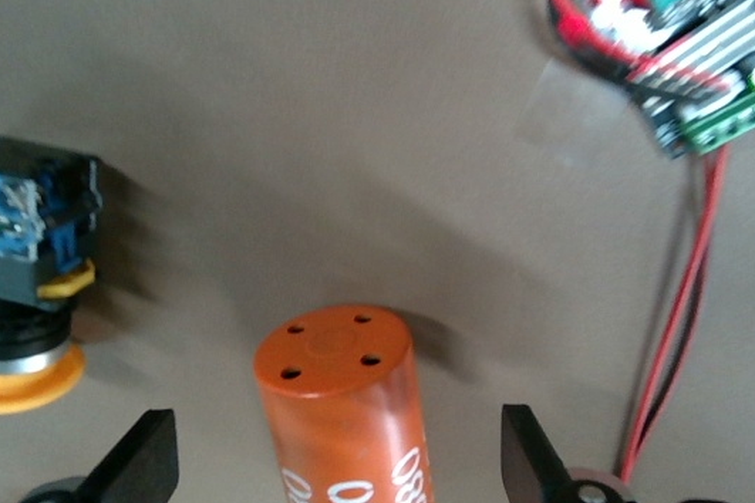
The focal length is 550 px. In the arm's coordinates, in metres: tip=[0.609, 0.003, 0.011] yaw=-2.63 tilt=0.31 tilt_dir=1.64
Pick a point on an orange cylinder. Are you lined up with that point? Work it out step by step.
Orange cylinder: pixel (344, 425)
Going straight down, the gripper lands at: (342, 419)
Gap right in the picture ≈ 0.005 m
Gap up in the picture ≈ 0.015 m
Picture right, in the arm's axes = (cos(yaw), sin(yaw)) = (cos(-2.63), sin(-2.63)) = (-0.872, -0.490)
Picture up, in the arm's axes = (-sin(yaw), cos(yaw)) = (0.490, -0.872)
Move = gap right · picture right + gap up · picture up = 0.005 · (-0.872, -0.490) + 0.015 · (0.490, -0.872) = (0.003, -0.016) m
Target = tip + move = (0.609, 0.003) + (0.003, -0.016) = (0.612, -0.013) m
Length of the move = √(0.003² + (-0.016)²) = 0.016 m
Lined up (within 0.02 m)? 0.016 < 0.02, so yes
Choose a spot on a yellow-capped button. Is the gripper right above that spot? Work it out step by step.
Yellow-capped button: pixel (6, 269)
Going straight down, the gripper lands at: (342, 419)
Gap right in the picture ≈ -0.094 m
Gap up in the picture ≈ 0.048 m
Picture right, in the arm's axes = (cos(yaw), sin(yaw)) = (cos(-2.63), sin(-2.63)) = (-0.872, -0.490)
Picture up, in the arm's axes = (-sin(yaw), cos(yaw)) = (0.490, -0.872)
Move = gap right · picture right + gap up · picture up = -0.094 · (-0.872, -0.490) + 0.048 · (0.490, -0.872) = (0.105, 0.004) m
Target = tip + move = (0.609, 0.003) + (0.105, 0.004) = (0.714, 0.007) m
Length of the move = √(0.105² + 0.004²) = 0.105 m
Lined up (within 0.02 m)? 0.105 ≥ 0.02, so no
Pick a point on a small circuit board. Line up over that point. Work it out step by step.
Small circuit board: pixel (707, 41)
Going straight down, the gripper lands at: (342, 419)
Gap right in the picture ≈ 0.087 m
Gap up in the picture ≈ 0.107 m
Picture right, in the arm's axes = (cos(yaw), sin(yaw)) = (cos(-2.63), sin(-2.63)) = (-0.872, -0.490)
Picture up, in the arm's axes = (-sin(yaw), cos(yaw)) = (0.490, -0.872)
Move = gap right · picture right + gap up · picture up = 0.087 · (-0.872, -0.490) + 0.107 · (0.490, -0.872) = (-0.023, -0.136) m
Target = tip + move = (0.609, 0.003) + (-0.023, -0.136) = (0.586, -0.133) m
Length of the move = √((-0.023)² + (-0.136)²) = 0.138 m
Lined up before moving (within 0.02 m)? 0.138 ≥ 0.02, so no
